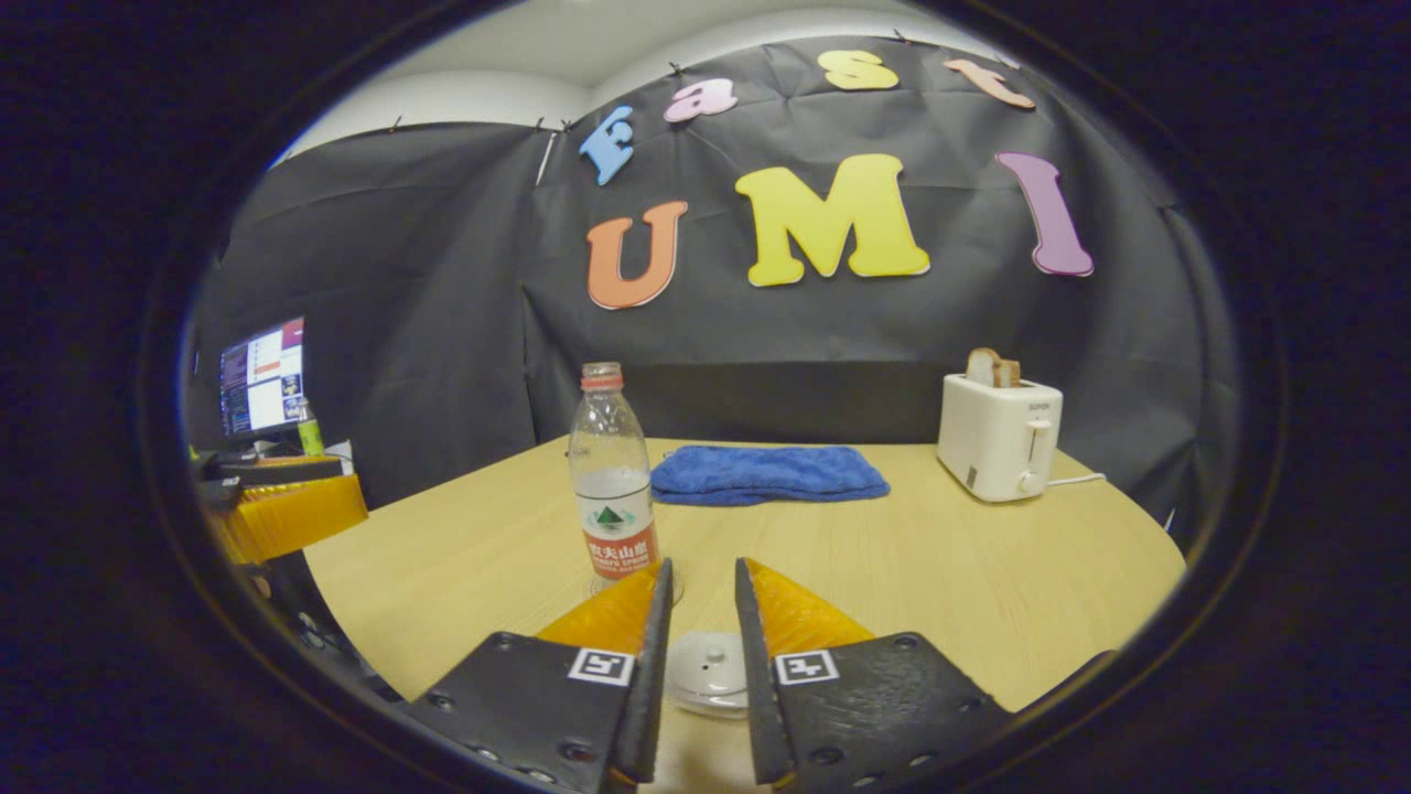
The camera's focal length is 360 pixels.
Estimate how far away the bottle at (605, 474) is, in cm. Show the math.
Actual span ~ 5.6 cm
Opposite edges: (572, 480), (648, 467)
Span in the image = sqrt((648 - 572)**2 + (480 - 467)**2) = 77 px
Depth = focal length * actual span / span in the image = 360 * 5.6 / 77 = 26.2 cm
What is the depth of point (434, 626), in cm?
21.8
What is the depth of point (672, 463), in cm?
58.9
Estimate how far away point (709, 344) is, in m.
0.737
